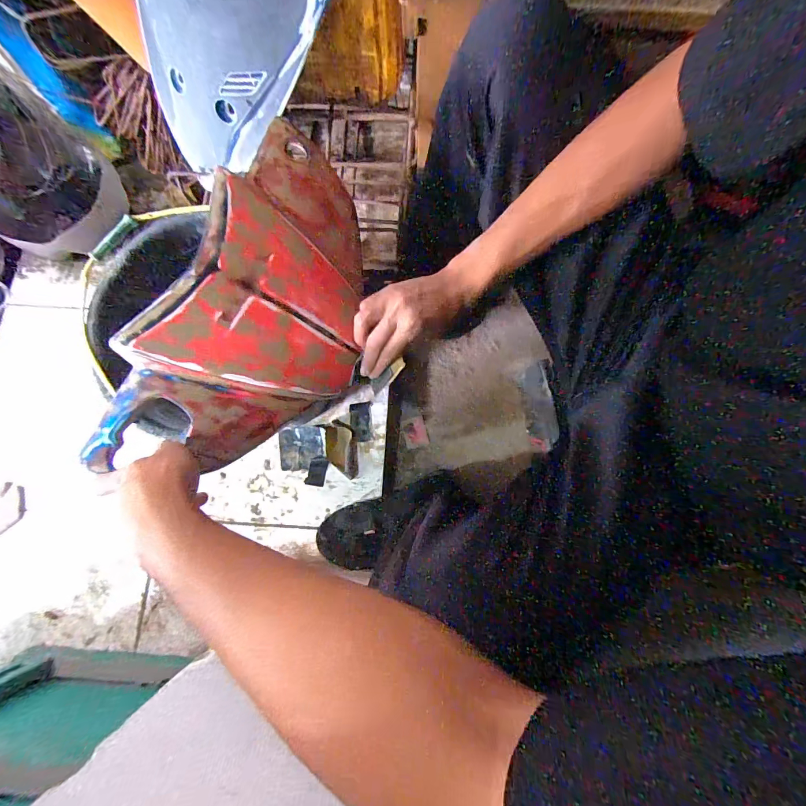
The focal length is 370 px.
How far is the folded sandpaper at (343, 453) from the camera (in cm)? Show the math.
Edges: (342, 421), (344, 475)
Actual span ≈ 10.2 cm
Span in pixels = √((344 − 342)² + (475 − 421)²) = 54 px
Distance = focal length × actual span / span in pixels = 370 × 10.2 / 54 = 69.9 cm
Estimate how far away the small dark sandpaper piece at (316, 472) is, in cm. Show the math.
Edges: (321, 457), (312, 486)
Actual span ≈ 5.8 cm
Span in pixels = √((321 − 312)² + (486 − 457)²) = 30 px
Distance = focal length × actual span / span in pixels = 370 × 5.8 / 30 = 71.5 cm
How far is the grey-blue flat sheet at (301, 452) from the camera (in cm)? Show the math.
Edges: (278, 449), (324, 449)
Actual span ≈ 8.6 cm
Span in pixels = 324 − 278 = 46 px
Distance = focal length × actual span / span in pixels = 370 × 8.6 / 46 = 69.2 cm
